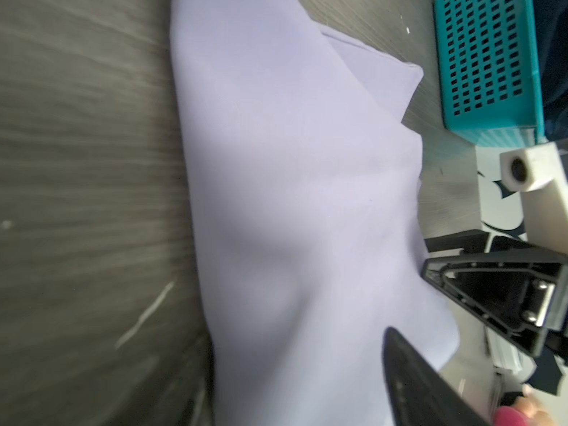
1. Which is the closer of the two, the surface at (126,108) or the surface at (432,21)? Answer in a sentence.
Of the surface at (126,108) and the surface at (432,21), the shallower in depth is the surface at (126,108).
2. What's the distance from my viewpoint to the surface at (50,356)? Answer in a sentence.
Looking through the camera, the surface at (50,356) is about 71 mm away.
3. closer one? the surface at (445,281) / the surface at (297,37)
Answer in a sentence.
Out of the surface at (445,281) and the surface at (297,37), closest to the camera is the surface at (297,37).
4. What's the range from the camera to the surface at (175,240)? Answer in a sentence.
In camera coordinates, the surface at (175,240) has a depth of 93 mm.
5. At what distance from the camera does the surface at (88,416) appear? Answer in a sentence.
From the viewpoint of this photo, the surface at (88,416) is 76 mm away.
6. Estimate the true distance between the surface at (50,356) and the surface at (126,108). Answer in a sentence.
The Euclidean distance from the surface at (50,356) to the surface at (126,108) measures 71 mm.
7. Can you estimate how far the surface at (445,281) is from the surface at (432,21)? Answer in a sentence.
The actual distance between the surface at (432,21) and the surface at (445,281) is close to 378 mm.
